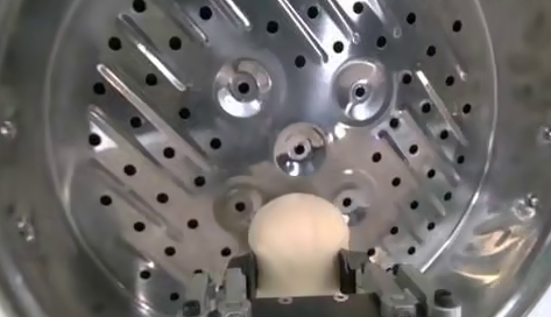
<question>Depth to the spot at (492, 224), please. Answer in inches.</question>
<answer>10.0 inches.</answer>
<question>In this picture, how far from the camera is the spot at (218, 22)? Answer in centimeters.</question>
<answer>21.1 centimeters.</answer>
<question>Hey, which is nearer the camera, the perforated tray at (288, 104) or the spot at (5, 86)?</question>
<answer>The spot at (5, 86).</answer>
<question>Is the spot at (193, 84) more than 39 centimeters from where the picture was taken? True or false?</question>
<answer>False.</answer>
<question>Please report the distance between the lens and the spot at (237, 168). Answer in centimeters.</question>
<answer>23.7 centimeters.</answer>
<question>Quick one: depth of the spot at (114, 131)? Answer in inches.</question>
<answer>8.4 inches.</answer>
